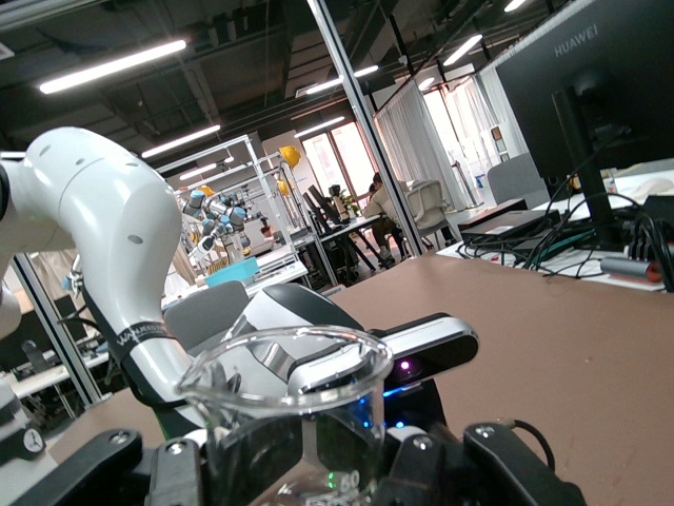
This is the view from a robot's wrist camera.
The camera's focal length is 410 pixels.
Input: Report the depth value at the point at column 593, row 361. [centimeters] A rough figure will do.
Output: 48 centimeters
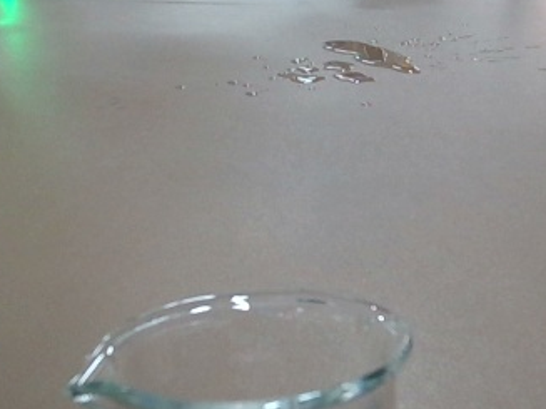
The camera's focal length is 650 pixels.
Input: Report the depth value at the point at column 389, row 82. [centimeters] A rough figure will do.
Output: 51 centimeters
